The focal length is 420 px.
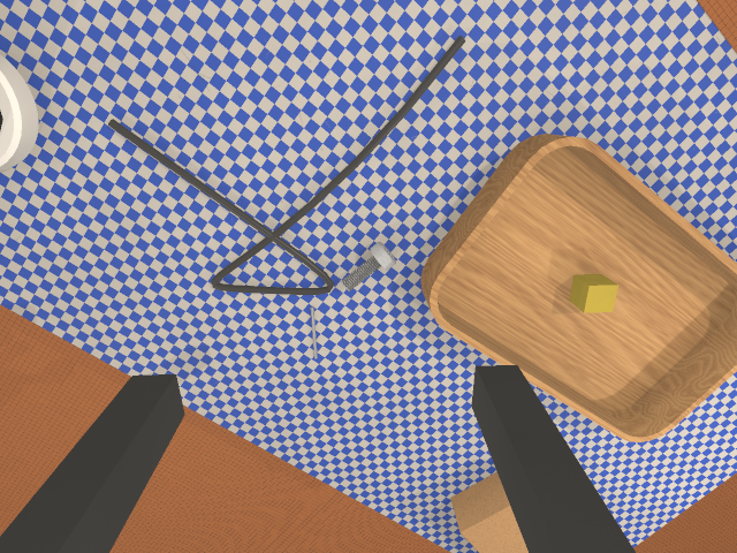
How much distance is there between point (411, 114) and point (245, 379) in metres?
0.273

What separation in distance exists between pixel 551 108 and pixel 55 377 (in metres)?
1.388

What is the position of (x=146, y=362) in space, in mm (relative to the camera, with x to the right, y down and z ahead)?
(-200, 77, 380)

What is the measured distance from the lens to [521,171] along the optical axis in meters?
0.295

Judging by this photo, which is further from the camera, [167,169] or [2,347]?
[2,347]

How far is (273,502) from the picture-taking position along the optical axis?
4.565ft

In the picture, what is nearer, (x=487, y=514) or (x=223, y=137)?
(x=223, y=137)

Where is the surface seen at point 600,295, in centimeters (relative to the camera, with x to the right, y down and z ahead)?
(19.2, 1.6, 34.9)

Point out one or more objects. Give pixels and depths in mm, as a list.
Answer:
- box (488, 517): 416 mm
- block (593, 293): 348 mm
- bolt (370, 266): 342 mm
- tray (613, 239): 358 mm

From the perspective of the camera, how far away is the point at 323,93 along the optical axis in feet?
1.010

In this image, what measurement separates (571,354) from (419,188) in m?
0.217

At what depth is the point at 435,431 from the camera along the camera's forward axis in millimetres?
427

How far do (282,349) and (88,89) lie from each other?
24.8 cm

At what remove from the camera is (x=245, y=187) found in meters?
0.329

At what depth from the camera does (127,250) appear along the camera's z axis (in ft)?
1.123

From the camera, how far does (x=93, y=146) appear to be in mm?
313

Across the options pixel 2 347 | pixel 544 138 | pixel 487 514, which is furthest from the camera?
pixel 2 347

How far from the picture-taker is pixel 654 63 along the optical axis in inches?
12.30
